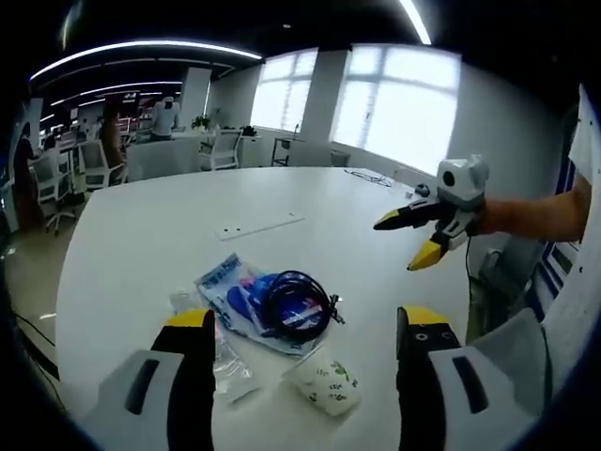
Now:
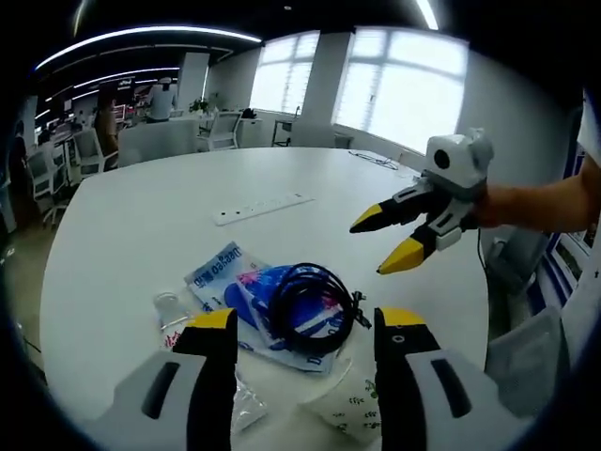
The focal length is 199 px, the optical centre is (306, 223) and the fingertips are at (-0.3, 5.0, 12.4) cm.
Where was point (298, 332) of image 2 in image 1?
[284, 324]
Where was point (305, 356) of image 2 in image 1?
[289, 343]
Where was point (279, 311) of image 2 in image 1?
[269, 307]
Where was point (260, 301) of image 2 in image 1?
[255, 298]
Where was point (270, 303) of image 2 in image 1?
[262, 301]
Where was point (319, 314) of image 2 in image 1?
[303, 311]
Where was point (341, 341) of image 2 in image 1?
[318, 333]
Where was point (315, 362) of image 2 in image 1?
[296, 347]
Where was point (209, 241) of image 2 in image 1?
[212, 252]
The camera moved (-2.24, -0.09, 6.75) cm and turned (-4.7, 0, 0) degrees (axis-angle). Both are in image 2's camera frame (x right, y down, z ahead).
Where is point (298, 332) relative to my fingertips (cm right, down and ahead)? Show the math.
In image 1: (284, 324)
Lens distortion: significant, but it mostly cancels in the depth
Without the rotation = (284, 324) rotated by (4.7, 0, 0) degrees = (285, 304)
Disparity in y = 304 - 332 = -28 px
Pixels from centre = 304 - 223 = 81 px
Depth = (focal length · move down - pixels from centre · move ahead) / disparity = (199 · (-0.09) - 81 · 6.75) / (-28) = (-17.91 - 546.75) / (-28) = -564.66 / (-28) = 20.2 cm
Right of the camera ≈ -0.9 cm
Down from the camera ≈ 12.3 cm
From the fingertips = (right, down, depth) - fingertips = (-0.9, 12.3, 20.2) - (-0.3, 5.0, 12.4) = (-0.6, 7.3, 7.8) cm
Between the fingers? no
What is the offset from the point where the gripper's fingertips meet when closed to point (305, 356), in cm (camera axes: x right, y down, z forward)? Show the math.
In image 1: (289, 343)
Lens distortion: too large to triangulate
Depth ≈ 18.4 cm
Right of the camera ≈ -0.1 cm
Down from the camera ≈ 14.7 cm
From the fingertips = (right, down, depth) - fingertips = (-0.1, 14.7, 18.4) - (-0.3, 5.0, 12.4) = (0.2, 9.7, 6.0) cm
Between the fingers? no
